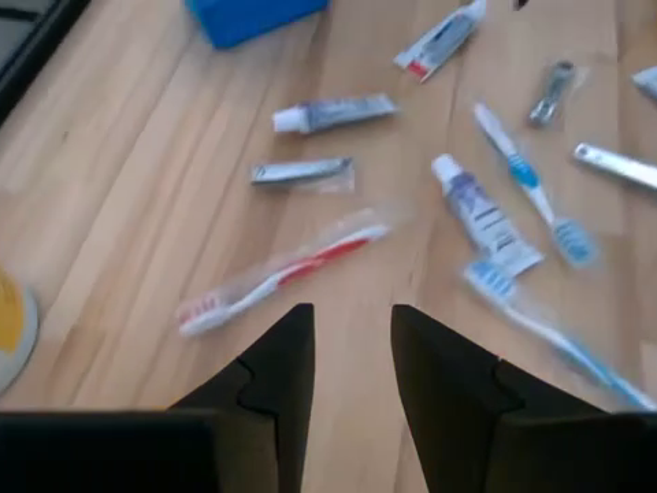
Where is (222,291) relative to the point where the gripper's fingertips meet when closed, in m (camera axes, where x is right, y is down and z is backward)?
(-0.081, 0.011, -0.199)

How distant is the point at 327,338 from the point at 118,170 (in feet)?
0.73

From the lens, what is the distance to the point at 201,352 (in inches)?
11.36

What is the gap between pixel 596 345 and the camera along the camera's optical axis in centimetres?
28.7

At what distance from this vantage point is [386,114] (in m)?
0.38

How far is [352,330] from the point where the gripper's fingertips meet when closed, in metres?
0.19

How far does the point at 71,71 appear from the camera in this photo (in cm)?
41.6

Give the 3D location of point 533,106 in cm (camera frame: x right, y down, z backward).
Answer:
(17.3, -11.9, -38.1)

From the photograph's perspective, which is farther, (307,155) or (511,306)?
(307,155)

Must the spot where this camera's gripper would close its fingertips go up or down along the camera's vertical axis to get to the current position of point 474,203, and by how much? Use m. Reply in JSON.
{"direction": "up", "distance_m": 0.050}

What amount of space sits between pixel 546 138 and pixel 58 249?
393 mm

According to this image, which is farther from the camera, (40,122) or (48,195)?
(40,122)

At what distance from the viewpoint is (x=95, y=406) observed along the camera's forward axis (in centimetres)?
27.4

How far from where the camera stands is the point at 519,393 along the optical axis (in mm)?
63

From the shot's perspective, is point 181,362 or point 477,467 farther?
point 181,362

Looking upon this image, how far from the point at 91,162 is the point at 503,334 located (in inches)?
13.60

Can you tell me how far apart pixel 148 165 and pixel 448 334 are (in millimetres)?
335

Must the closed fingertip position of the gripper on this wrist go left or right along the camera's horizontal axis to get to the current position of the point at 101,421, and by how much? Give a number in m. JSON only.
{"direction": "left", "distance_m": 0.024}

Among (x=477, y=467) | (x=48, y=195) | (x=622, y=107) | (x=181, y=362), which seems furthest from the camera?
(x=622, y=107)

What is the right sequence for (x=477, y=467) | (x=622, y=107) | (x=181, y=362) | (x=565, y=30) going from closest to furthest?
(x=477, y=467), (x=181, y=362), (x=622, y=107), (x=565, y=30)

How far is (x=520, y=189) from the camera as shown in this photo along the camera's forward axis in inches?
13.47

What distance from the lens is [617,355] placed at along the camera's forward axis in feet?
0.93

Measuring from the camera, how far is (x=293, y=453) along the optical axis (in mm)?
75

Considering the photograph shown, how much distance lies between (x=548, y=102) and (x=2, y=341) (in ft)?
1.43

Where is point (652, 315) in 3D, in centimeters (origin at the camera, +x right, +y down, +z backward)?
(21.2, 4.5, -29.5)

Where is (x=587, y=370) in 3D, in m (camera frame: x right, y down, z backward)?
(0.159, 0.076, -0.275)

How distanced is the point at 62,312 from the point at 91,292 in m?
0.02
